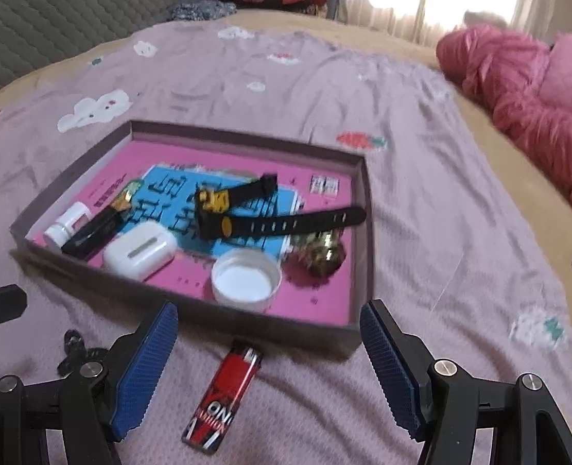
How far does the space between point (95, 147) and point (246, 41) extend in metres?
0.63

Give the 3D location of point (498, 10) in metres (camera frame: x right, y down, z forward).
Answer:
(1.897, -1.901, 1.794)

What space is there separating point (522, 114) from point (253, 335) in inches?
30.36

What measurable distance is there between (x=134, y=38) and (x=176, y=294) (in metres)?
0.81

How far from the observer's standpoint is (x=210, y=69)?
58.8cm

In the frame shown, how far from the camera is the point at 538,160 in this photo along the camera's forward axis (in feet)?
1.77

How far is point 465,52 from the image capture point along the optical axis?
0.77 m

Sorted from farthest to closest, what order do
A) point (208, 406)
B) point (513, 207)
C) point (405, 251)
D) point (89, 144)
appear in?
point (513, 207)
point (89, 144)
point (405, 251)
point (208, 406)

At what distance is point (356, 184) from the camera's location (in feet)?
1.12

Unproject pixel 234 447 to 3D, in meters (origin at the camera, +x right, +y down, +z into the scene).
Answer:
(-0.029, 0.131, 0.159)

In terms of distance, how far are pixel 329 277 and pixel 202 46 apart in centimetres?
74.1

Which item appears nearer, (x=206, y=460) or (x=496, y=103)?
(x=206, y=460)

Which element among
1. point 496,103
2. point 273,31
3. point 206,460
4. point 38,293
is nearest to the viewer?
point 206,460

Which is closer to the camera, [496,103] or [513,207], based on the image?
[513,207]

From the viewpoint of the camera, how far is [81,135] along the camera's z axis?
372 millimetres

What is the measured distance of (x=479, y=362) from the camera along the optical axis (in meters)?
0.21

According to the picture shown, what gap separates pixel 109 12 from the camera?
78.5 cm

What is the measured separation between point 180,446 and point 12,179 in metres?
0.38

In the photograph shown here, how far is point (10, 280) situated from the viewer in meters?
0.20

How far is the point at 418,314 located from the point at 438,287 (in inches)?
1.86

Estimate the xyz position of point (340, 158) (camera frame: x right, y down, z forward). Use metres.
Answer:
(0.063, -0.085, 0.356)

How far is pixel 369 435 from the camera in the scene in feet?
0.55

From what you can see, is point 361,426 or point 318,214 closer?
point 361,426
